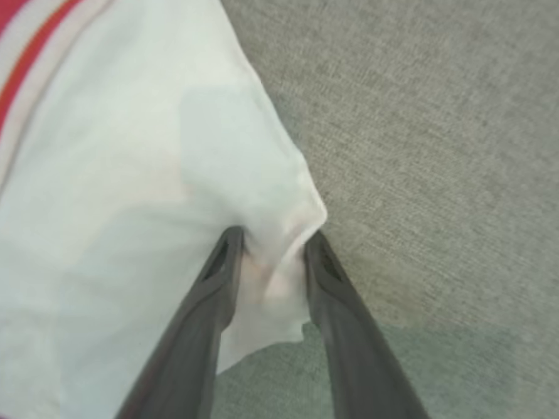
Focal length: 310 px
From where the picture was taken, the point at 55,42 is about 0.08 m away.
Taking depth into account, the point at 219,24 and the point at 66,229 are 0.07 m apart.
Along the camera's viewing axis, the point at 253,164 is 0.09 m out.
